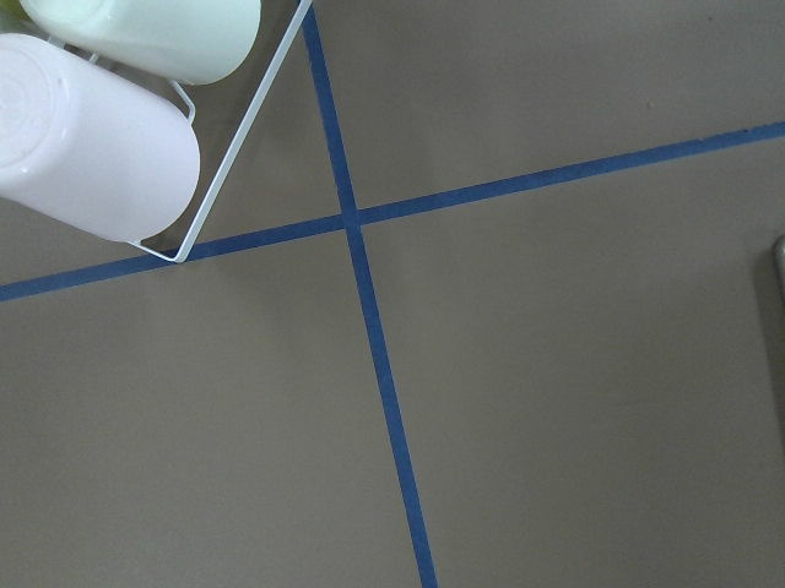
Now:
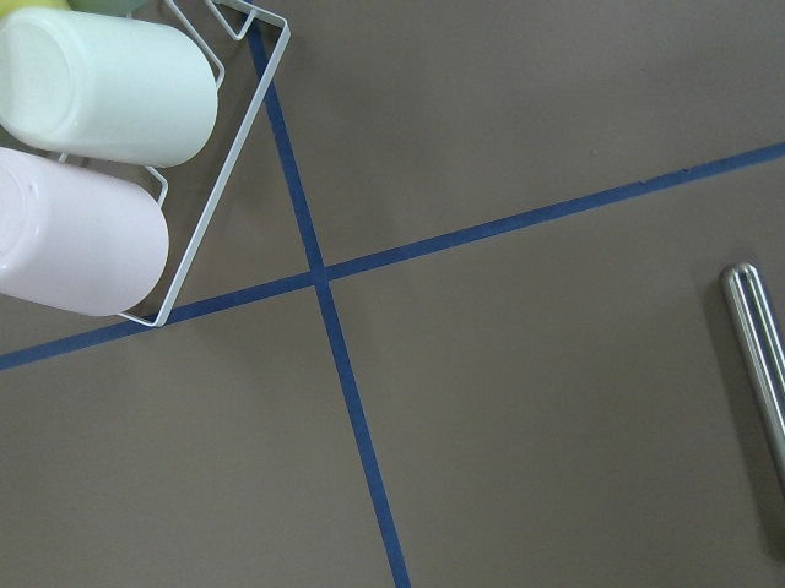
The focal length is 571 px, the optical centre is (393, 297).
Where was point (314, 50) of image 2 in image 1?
out of view
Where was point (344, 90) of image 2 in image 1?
[388, 20]
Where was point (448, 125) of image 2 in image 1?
[497, 66]
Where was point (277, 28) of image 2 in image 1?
out of view
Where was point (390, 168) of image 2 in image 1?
[433, 108]
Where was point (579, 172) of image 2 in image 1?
[634, 125]
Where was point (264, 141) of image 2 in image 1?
[299, 70]
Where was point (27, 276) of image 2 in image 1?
[51, 182]
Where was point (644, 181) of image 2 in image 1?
[702, 140]
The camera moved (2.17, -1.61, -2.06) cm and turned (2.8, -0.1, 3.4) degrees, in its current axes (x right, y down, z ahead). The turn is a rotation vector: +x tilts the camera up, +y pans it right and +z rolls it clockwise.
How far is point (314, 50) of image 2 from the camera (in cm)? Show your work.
Same point in image 1: out of view, so can't triangulate
Depth by eye ≈ 39.9 cm
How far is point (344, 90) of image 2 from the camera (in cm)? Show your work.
Same point in image 1: (388, 20)
Lens distortion: small
Without the rotation = (388, 20) rotated by (-2.8, 0.1, -3.4) degrees = (374, 54)
Disparity in y = 54 − 90 = -36 px
Pixels from centre = 54 − 297 = -243 px
Depth = (focal length × move down − pixels from centre × move ahead) ÷ disparity = (571 × (-1.61) − (-243) × (-2.06)) ÷ (-36) = (-919.31 − 500.58) ÷ (-36) = -1419.89 ÷ (-36) = 39.4 cm
